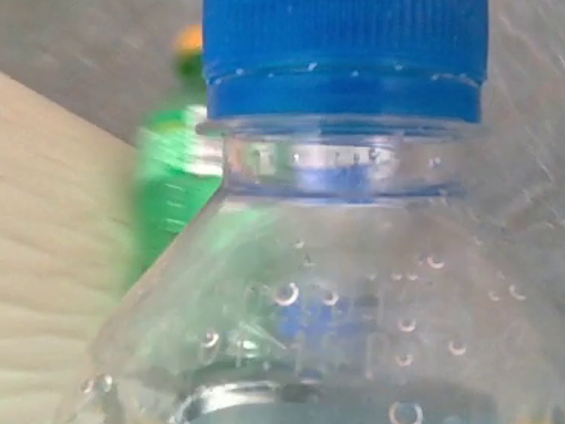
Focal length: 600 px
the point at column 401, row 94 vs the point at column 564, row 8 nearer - The point at column 401, row 94
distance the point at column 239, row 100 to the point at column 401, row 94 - 0.02 m
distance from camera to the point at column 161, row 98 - 0.34 m
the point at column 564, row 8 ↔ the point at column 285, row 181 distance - 0.21 m
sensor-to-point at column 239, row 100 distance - 0.08 m
